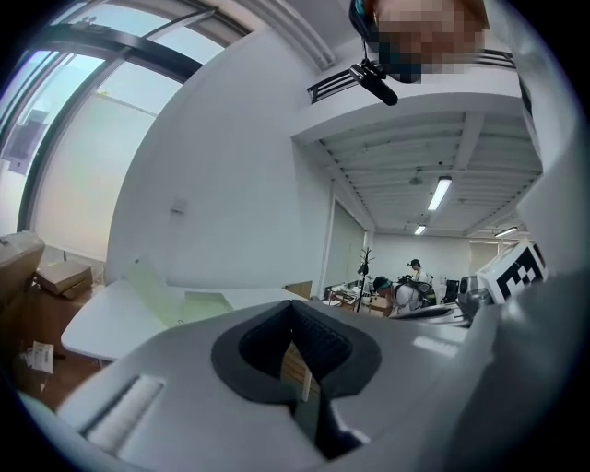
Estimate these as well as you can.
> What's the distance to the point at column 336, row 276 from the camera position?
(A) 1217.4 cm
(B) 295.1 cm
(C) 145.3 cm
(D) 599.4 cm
B
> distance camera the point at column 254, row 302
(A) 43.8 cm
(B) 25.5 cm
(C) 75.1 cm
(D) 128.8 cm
C
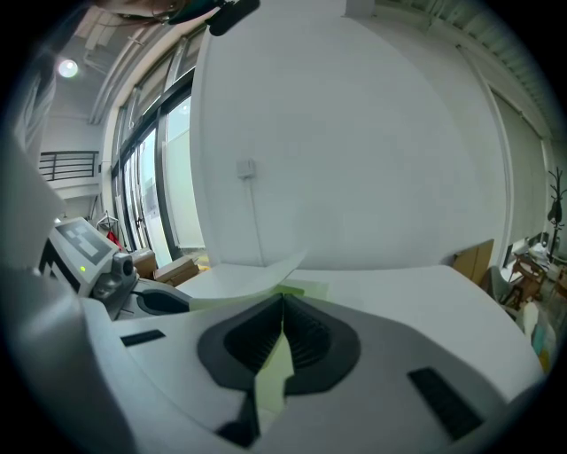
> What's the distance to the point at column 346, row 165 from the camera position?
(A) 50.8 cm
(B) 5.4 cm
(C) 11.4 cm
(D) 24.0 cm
A
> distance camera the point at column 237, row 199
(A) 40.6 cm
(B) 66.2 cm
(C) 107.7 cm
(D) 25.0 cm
B
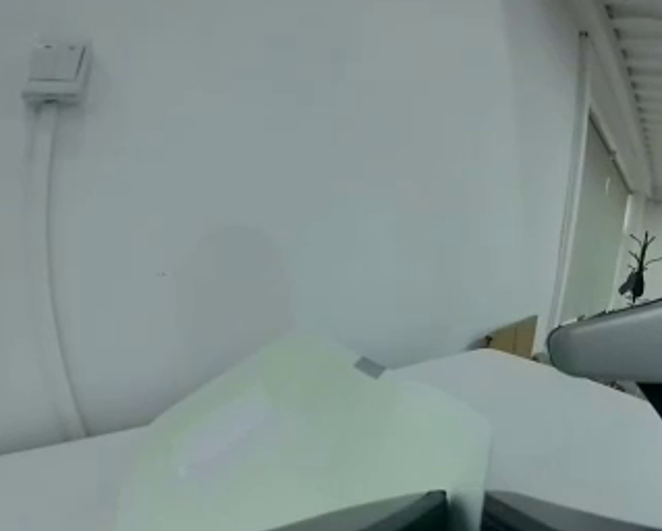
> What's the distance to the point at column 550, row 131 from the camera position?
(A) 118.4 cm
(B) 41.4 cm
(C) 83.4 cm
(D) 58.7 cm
A
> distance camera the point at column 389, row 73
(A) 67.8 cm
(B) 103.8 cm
A
